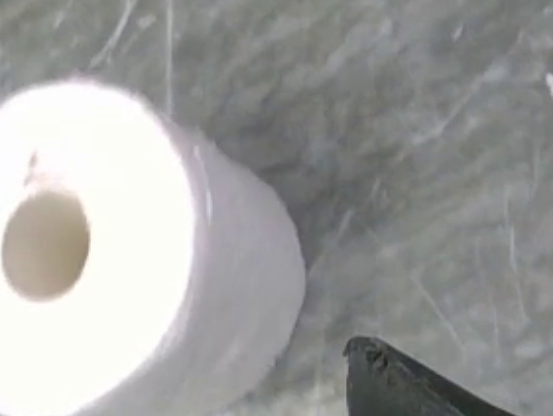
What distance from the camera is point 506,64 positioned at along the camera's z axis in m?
0.337

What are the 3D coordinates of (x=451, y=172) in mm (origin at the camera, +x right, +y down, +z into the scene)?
(63, -13, 336)

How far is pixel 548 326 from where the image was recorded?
31.5 centimetres

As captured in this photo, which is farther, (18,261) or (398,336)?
(398,336)

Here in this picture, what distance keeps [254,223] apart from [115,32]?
0.152 metres

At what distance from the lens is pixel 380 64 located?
354mm

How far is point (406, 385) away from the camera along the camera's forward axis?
121mm

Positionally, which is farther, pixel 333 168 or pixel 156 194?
pixel 333 168

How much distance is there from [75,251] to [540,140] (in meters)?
0.172

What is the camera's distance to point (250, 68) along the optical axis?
372 millimetres

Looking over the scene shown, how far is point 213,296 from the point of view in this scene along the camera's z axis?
0.264m

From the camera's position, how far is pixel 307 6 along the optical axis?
1.212ft

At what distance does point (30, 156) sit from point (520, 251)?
176 mm

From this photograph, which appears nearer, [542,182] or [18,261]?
[18,261]

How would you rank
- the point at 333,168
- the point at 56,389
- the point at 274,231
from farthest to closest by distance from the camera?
the point at 333,168 → the point at 274,231 → the point at 56,389

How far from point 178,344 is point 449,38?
0.552 feet

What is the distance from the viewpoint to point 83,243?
0.269 metres

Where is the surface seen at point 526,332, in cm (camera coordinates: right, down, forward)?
(8.5, 4.4, 31.6)

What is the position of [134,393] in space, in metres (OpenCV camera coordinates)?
(-0.044, 0.057, 0.259)

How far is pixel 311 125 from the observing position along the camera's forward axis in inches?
14.08

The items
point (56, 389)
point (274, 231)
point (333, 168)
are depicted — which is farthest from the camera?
point (333, 168)

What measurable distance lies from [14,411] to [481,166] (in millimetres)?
190

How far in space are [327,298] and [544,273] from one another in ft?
0.254
